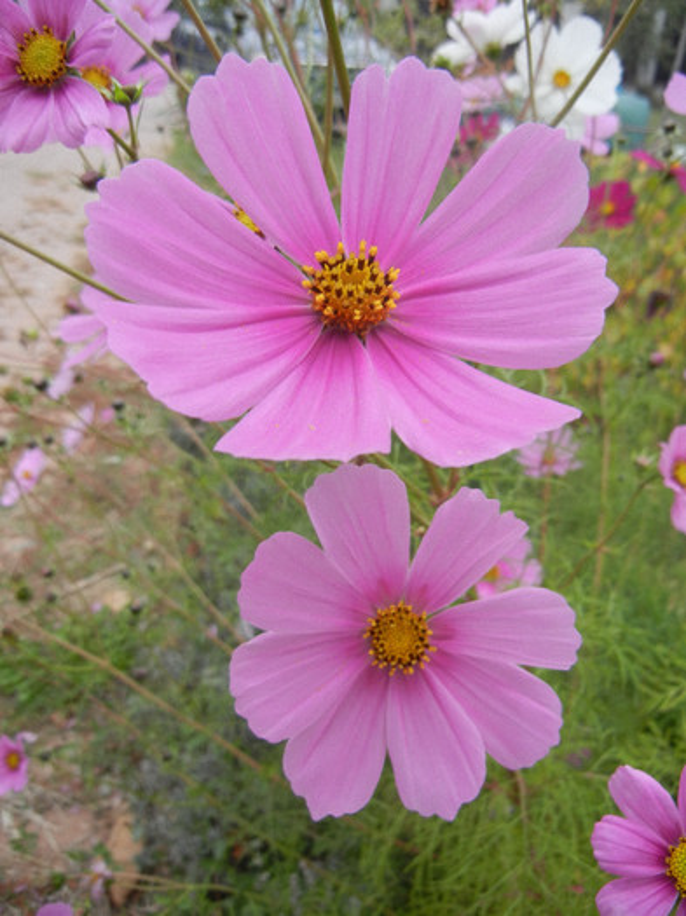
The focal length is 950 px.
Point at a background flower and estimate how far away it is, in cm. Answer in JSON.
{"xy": [395, 649], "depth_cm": 17.6}
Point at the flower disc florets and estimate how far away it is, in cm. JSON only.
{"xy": [351, 288], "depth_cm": 15.7}
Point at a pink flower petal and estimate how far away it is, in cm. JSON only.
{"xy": [206, 355], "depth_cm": 14.0}
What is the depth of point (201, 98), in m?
0.14
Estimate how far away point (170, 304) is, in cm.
14.1
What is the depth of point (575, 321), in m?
0.14
